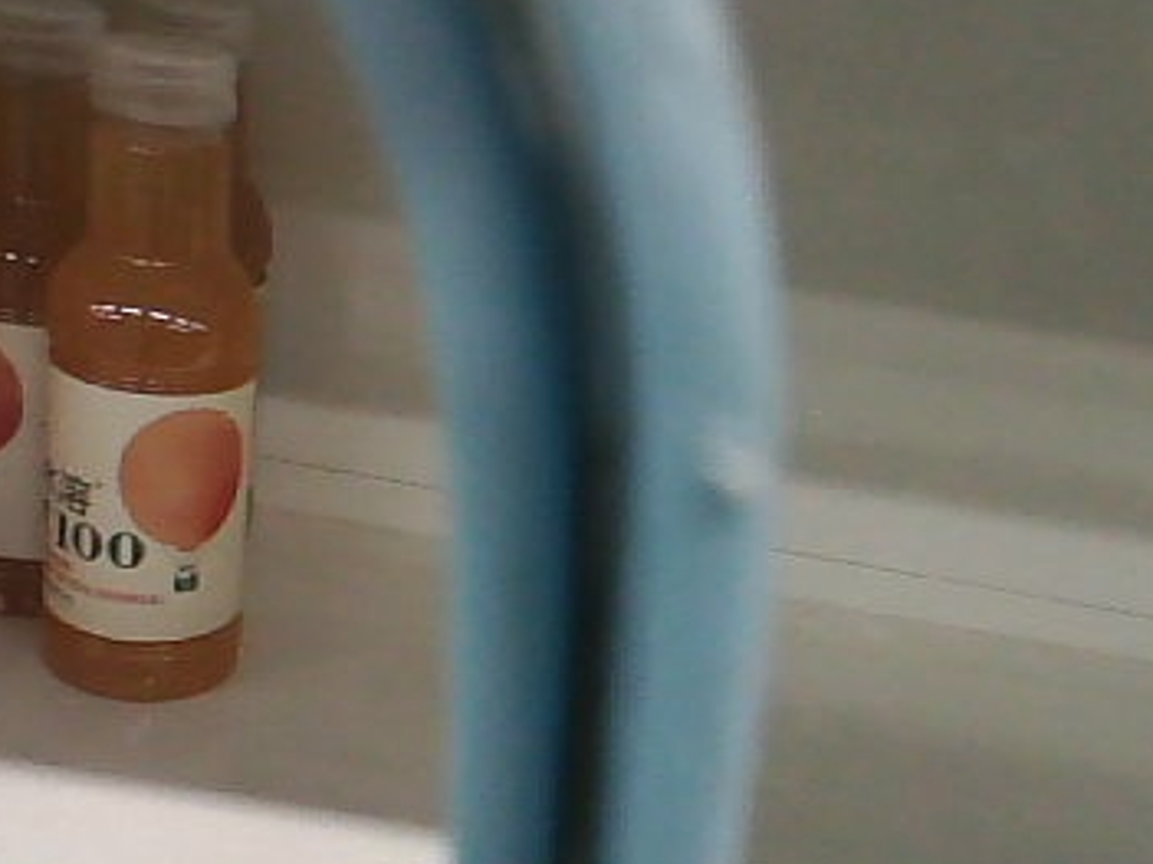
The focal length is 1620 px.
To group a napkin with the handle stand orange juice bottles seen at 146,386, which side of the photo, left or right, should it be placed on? left
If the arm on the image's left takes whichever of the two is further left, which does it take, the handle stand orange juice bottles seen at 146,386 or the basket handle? the handle stand orange juice bottles
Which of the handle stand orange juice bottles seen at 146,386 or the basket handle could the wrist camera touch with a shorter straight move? the basket handle
